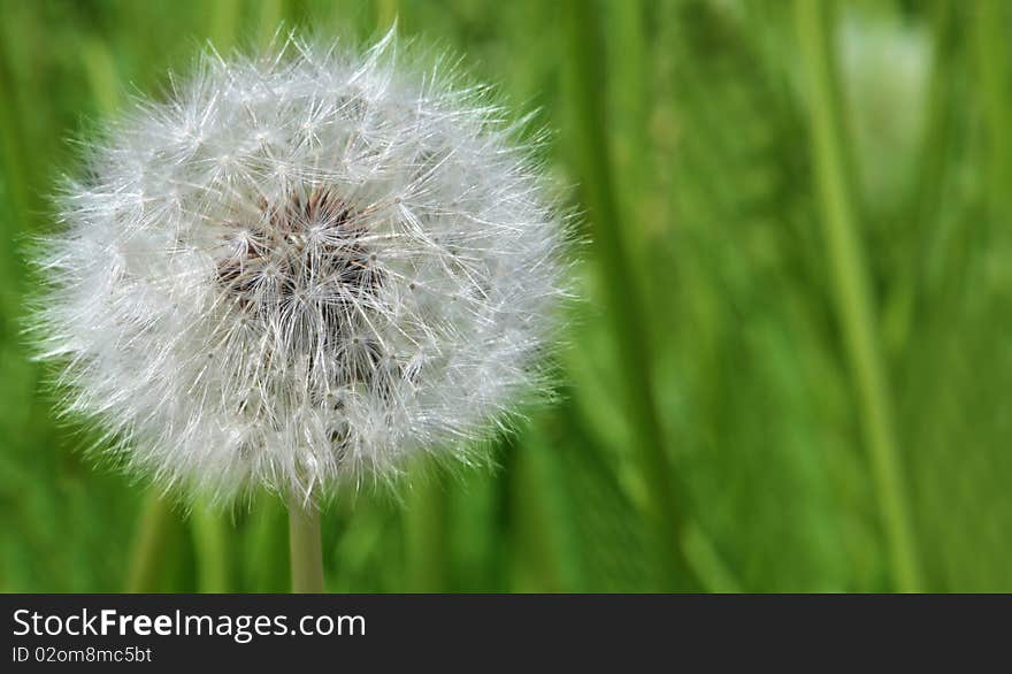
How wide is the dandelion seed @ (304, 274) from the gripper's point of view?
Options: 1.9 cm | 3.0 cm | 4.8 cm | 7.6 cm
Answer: 4.8 cm
